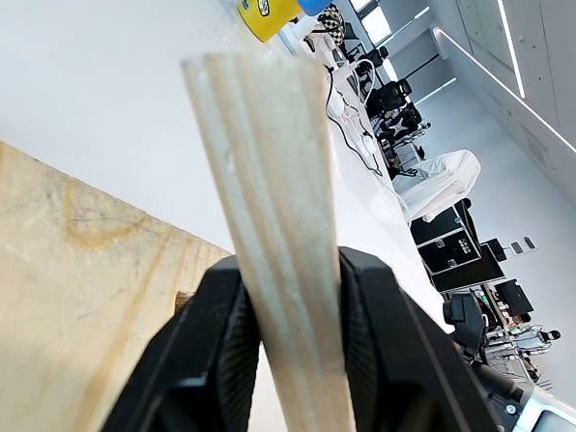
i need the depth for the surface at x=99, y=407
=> Estimated at 8.8 centimetres.
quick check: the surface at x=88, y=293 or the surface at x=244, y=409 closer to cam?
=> The surface at x=244, y=409, I think.
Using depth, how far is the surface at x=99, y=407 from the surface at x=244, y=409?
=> I'd say 5.6 centimetres.
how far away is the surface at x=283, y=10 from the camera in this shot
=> The camera is 48.2 centimetres from the surface at x=283, y=10.
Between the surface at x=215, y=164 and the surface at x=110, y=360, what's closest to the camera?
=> The closer one is the surface at x=215, y=164.
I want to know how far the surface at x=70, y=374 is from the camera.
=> Around 8.6 centimetres.
